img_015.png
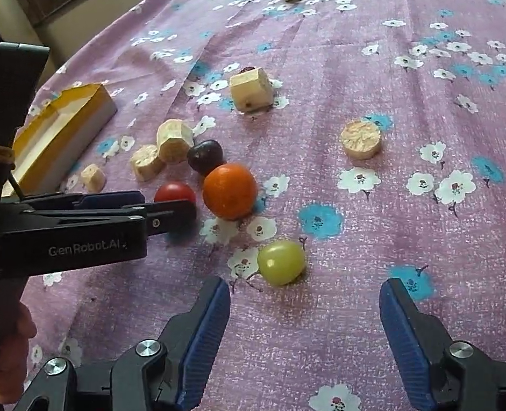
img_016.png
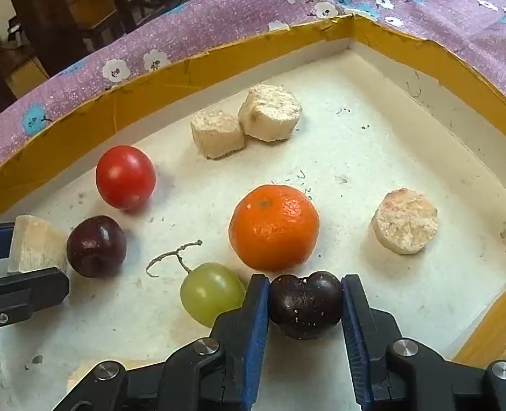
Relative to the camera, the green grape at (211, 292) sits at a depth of 12 cm.
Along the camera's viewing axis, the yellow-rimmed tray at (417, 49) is 16 cm out.
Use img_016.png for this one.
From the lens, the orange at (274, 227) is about 12 cm away.
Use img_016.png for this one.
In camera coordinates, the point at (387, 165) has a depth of 16 cm.
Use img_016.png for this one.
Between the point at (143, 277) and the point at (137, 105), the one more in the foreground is the point at (143, 277).
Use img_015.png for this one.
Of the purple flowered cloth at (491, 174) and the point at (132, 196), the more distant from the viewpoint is the point at (132, 196).
